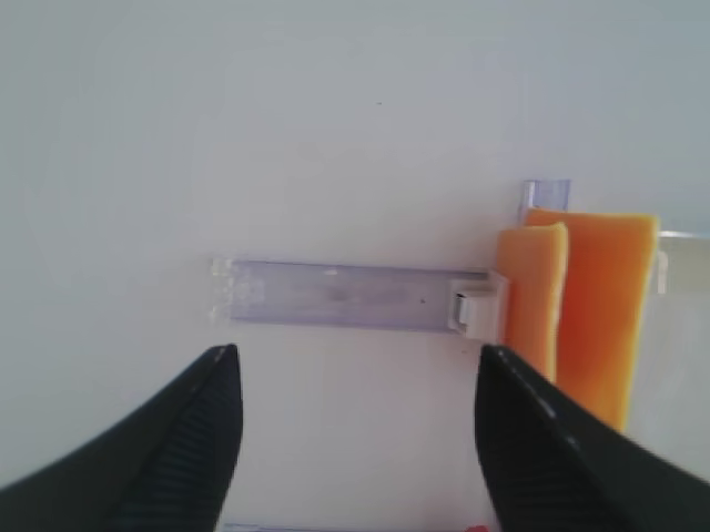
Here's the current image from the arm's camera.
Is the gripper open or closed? It is open.
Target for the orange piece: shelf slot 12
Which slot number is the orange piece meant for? The orange piece is meant for shelf slot 12.
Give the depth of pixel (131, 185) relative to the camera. roughly 293mm
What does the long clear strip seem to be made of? It seems to be made of transparent plastic.
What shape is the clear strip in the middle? It is a long, narrow rectangle.
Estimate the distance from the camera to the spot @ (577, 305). roughly 224mm
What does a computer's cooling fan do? It moves air to carry heat away from the computer's parts.
